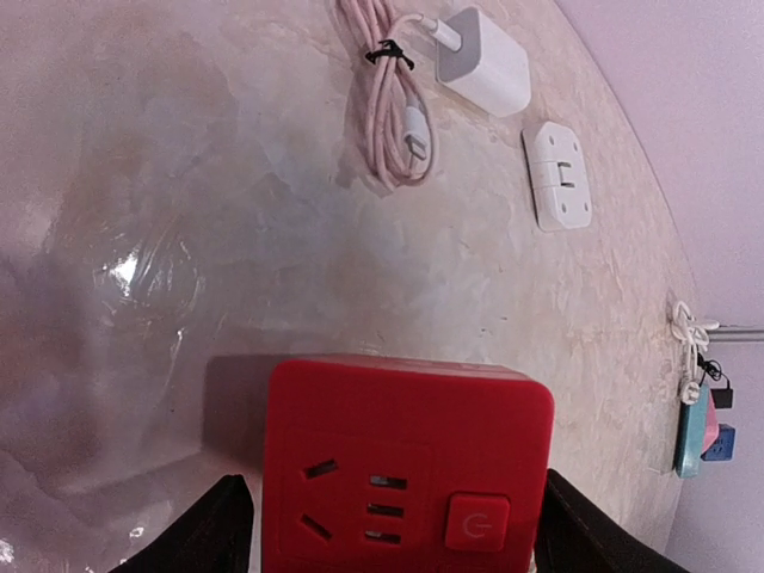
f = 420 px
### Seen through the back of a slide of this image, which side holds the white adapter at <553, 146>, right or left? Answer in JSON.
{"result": "left"}

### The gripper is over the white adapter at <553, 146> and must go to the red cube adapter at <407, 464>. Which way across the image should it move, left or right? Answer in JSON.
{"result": "left"}

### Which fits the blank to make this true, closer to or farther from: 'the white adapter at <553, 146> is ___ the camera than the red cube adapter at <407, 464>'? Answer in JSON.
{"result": "farther from"}

